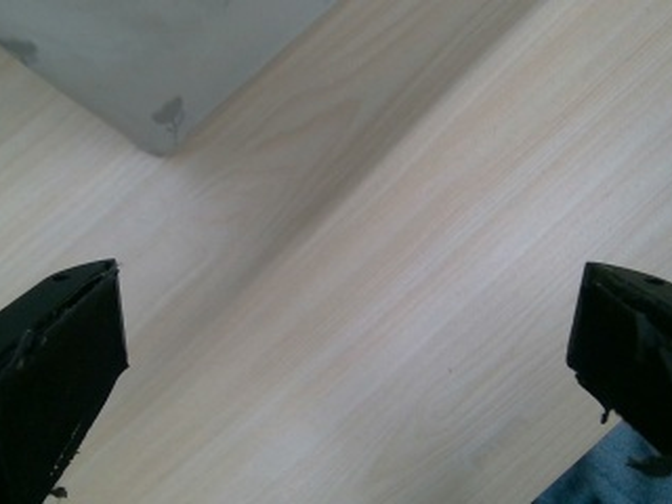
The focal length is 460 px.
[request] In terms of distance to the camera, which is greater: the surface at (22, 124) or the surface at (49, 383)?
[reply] surface at (22, 124)
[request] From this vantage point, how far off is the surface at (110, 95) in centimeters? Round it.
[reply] 19
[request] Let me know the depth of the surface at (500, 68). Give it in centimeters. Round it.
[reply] 28
